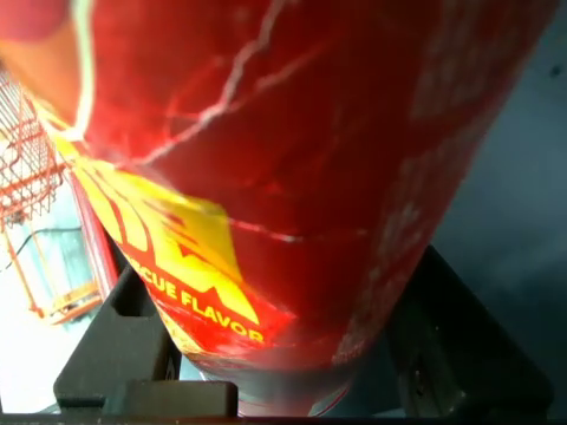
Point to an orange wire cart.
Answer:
(10, 181)

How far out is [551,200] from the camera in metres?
0.251

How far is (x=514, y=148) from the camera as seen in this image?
0.276m

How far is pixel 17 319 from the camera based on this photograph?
1153 mm

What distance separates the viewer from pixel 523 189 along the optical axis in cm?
25.7

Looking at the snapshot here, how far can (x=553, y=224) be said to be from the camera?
241 mm

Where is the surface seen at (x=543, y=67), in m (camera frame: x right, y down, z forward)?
(0.161, -0.090, 0.255)

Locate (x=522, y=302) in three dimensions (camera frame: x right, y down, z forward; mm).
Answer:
(124, 47, 214)

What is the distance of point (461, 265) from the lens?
0.751 ft

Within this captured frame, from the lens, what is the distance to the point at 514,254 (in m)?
0.230

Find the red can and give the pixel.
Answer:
(304,177)

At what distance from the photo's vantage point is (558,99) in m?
0.257
